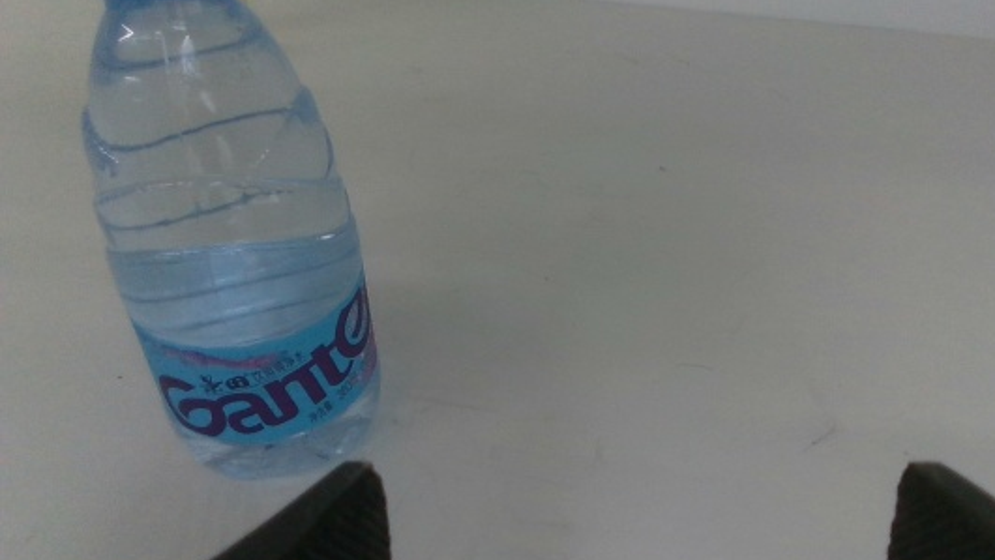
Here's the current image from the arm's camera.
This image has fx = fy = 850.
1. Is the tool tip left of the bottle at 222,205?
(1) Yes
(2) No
(2)
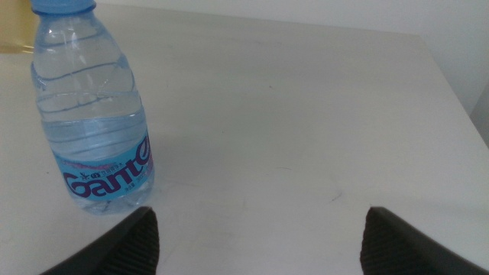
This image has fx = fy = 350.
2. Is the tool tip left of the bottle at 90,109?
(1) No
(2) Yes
(1)
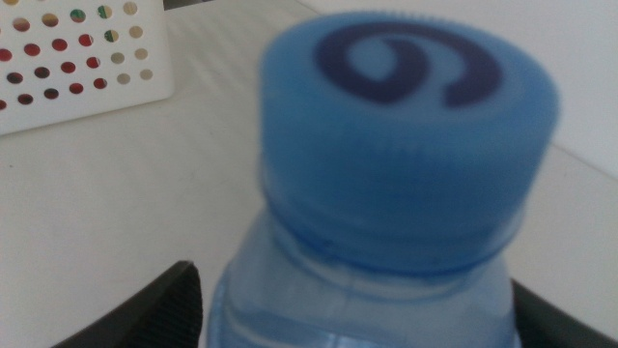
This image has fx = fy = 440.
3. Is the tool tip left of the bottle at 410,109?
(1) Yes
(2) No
(1)
